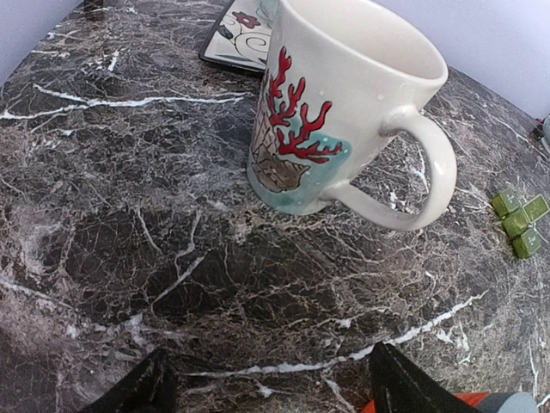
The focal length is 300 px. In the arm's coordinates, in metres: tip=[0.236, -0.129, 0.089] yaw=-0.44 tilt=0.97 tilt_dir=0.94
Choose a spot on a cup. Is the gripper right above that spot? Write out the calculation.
Cup: at (352, 73)
Spot straight below the gripper: (238, 363)
Gap right in the image: about 0.019 m
Gap up in the image: about 0.098 m
Image right, in the arm's axes = (cos(yaw), sin(yaw)) = (cos(-0.44), sin(-0.44)) = (0.905, -0.426)
Image up, in the arm's axes = (-sin(yaw), cos(yaw)) = (0.426, 0.905)
Move = gap right * image right + gap up * image up = 0.019 * (0.905, -0.426) + 0.098 * (0.426, 0.905) = (0.059, 0.081) m
New position = tip + move = (0.236, -0.129) + (0.059, 0.081) = (0.295, -0.048) m
Length of the move = sqrt(0.059^2 + 0.081^2) = 0.100 m
Lined up (within 0.02 m)? 0.100 >= 0.02, so no
